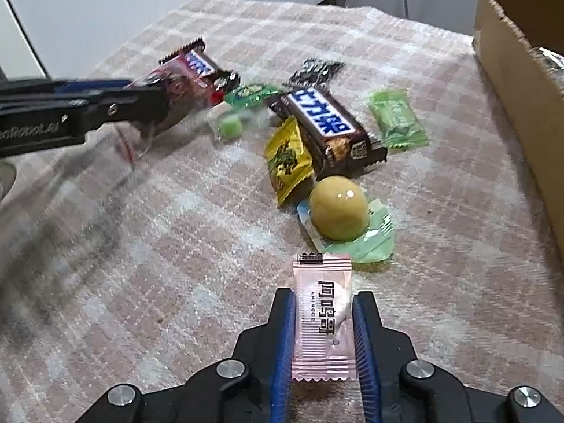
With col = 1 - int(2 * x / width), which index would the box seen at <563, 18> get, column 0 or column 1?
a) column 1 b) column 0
b
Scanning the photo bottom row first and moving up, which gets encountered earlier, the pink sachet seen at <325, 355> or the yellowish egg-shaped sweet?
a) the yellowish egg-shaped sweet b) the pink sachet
b
